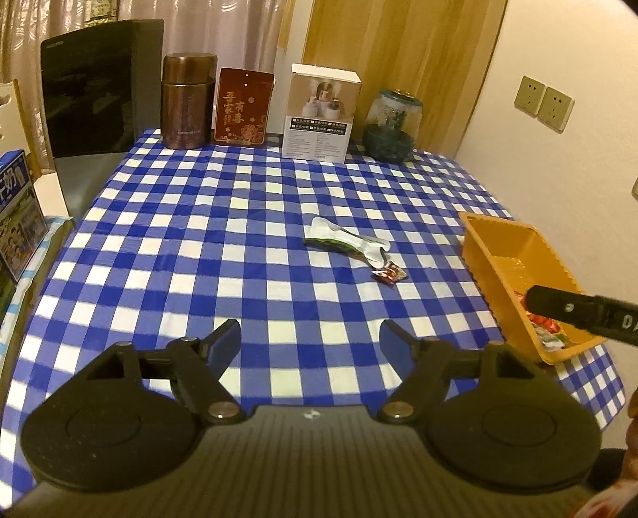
[request] Looking from the camera, how much further away is the orange tray seen at x=514, y=247 than the blue checked tablecloth seen at x=199, y=247, in cm? Just the number.
[reply] 10.0
[request] Compute the norm of the vector from the blue checked tablecloth seen at x=199, y=247 to the red tin seen at x=243, y=107. Report lengths in cm. Just the number.
[reply] 33.1
[request] Estimate the camera's range to the white-and-green snack packet seen at x=345, y=241. Report lengths in cm. Just the number.
[reply] 39.4
[request] how far away is the white box seen at x=321, y=115 from the camera in this shot
Report lengths in cm. Just the number.
[reply] 53.5
[request] What's the depth to the spot at x=182, y=30, in cm? Just the number.
[reply] 103.4
[request] How far is the small red wrapped candy seen at x=389, y=275 from where the picture was taken, in cm? Just the number.
[reply] 36.5
[request] What's the range from the camera to the red tin seen at x=243, y=107, in cm? Just the number.
[reply] 53.4
[request] is the brown canister seen at x=188, y=107 closer than 100 cm to the camera
[reply] Yep
